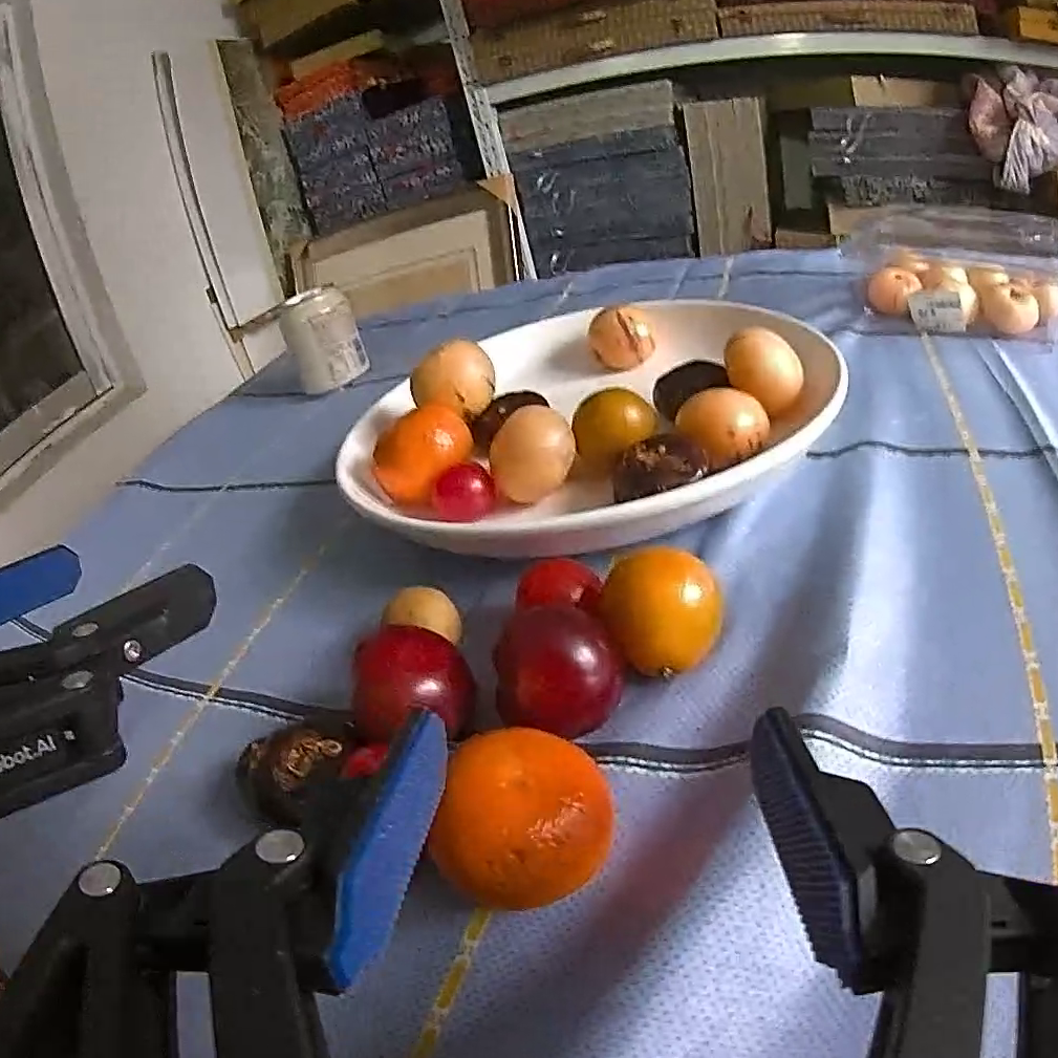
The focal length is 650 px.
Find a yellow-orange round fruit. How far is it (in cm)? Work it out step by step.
Location: (662, 609)
Edge pixels: (639, 550), (687, 670)
Size in pixels = √((687 - 639)² + (670 - 550)²) = 129 px
Actual size ≈ 3.9 cm
Distance from the camera = focal length · actual size / size in pixels = 650 · 3.9 / 129 = 19.7 cm
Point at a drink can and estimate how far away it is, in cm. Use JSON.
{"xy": [324, 339], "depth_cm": 48.8}
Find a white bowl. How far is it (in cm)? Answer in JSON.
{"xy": [597, 527], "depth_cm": 21.4}
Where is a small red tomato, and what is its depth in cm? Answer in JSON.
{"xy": [557, 585], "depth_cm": 20.8}
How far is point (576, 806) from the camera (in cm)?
13.8
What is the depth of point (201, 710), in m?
0.229
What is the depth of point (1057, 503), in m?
0.220
